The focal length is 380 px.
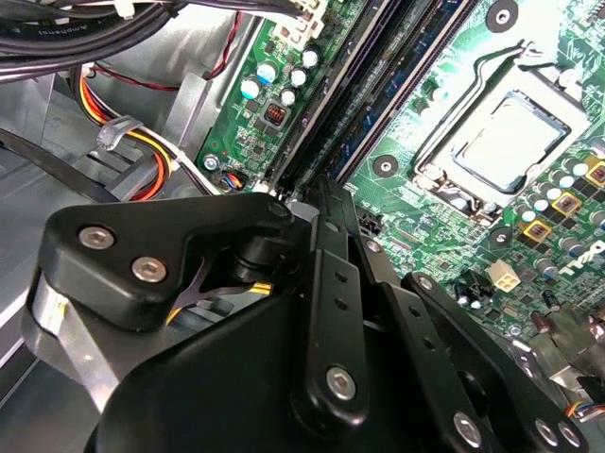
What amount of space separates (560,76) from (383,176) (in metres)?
0.082

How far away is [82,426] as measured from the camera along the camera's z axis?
17.1 centimetres

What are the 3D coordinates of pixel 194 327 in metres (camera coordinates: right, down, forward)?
(-0.072, 0.069, 0.250)

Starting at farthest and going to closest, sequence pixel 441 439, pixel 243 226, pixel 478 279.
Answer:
pixel 478 279, pixel 243 226, pixel 441 439

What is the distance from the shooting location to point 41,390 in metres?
0.170

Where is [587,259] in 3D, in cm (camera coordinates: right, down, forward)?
(15.4, 1.9, 19.9)

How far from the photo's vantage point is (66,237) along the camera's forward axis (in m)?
0.073

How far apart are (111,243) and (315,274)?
0.047 m

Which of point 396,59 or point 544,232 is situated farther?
point 544,232

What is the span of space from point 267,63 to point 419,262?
0.430 ft

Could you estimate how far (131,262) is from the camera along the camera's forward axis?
2.94 inches

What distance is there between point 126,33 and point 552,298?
0.239m

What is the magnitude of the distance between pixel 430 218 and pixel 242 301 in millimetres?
131

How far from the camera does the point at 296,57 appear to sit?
0.151 m

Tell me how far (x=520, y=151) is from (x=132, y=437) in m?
0.179

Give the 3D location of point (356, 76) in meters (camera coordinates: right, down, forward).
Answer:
(0.023, -0.060, 0.154)

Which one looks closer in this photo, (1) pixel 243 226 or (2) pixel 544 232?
(1) pixel 243 226

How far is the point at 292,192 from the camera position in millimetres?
183

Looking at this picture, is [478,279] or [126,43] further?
[478,279]

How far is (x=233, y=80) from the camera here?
6.76 inches

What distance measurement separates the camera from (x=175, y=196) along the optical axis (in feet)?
0.690

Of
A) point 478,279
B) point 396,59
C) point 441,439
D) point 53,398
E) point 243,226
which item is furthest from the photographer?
point 478,279

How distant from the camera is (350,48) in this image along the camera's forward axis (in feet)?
0.455
